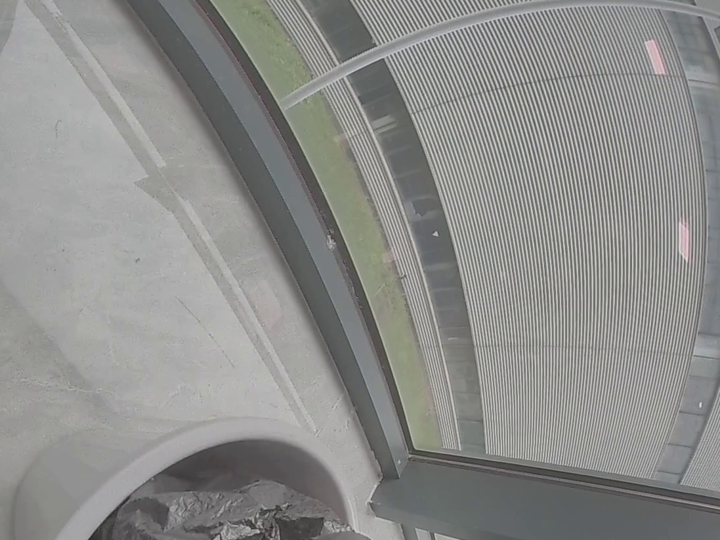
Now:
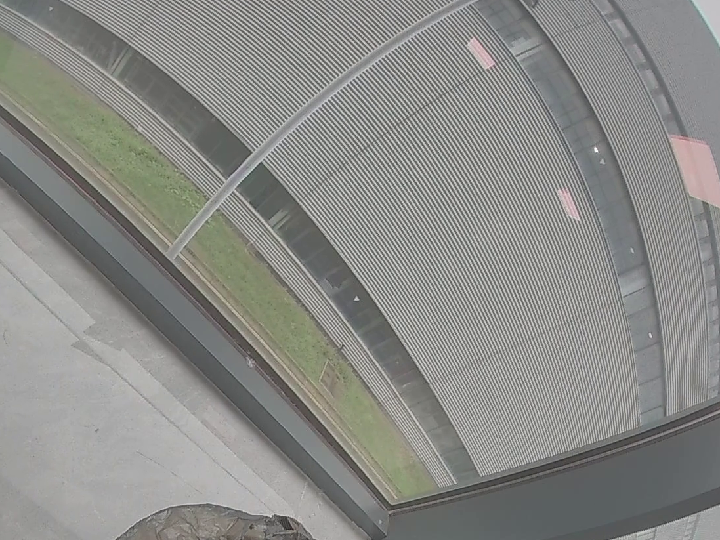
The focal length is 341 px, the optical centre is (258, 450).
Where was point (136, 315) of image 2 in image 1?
[217, 147]
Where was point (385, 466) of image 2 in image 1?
[426, 408]
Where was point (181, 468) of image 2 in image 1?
[220, 332]
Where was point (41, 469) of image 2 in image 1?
[59, 287]
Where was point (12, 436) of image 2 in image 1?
[35, 240]
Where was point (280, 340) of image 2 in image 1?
[370, 231]
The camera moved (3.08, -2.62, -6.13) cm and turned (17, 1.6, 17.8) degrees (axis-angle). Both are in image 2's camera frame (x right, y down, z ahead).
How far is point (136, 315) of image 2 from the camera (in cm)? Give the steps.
In image 1: (217, 147)
Lens distortion: too large to triangulate
Estimated depth ≈ 51.8 cm
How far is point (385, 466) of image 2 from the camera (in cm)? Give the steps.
In image 1: (426, 408)
Lens distortion: too large to triangulate
Estimated depth ≈ 75.9 cm
